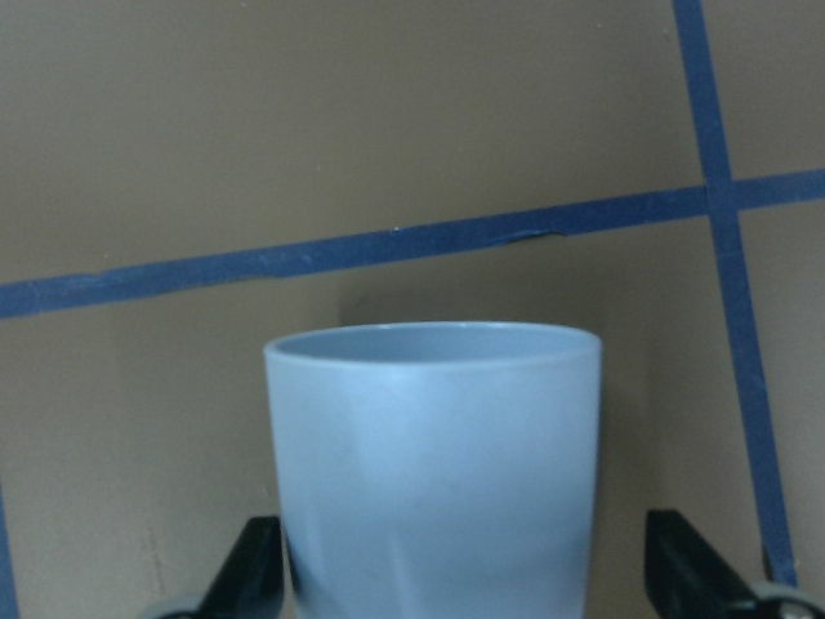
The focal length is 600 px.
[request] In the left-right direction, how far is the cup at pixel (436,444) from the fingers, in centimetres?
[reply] Left by 0.7 cm
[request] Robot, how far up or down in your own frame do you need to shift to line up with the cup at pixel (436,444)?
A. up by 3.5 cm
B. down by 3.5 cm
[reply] A
